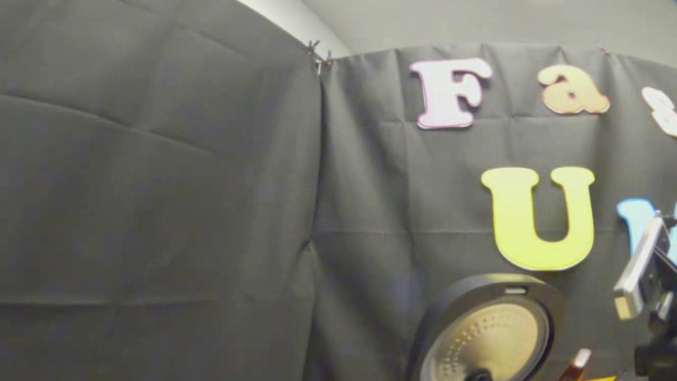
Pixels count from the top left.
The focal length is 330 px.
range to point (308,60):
48.9 in.
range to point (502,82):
36.7 in.
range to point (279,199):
37.1 in.
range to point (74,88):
18.8 in.
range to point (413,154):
38.5 in.
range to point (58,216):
17.0 in.
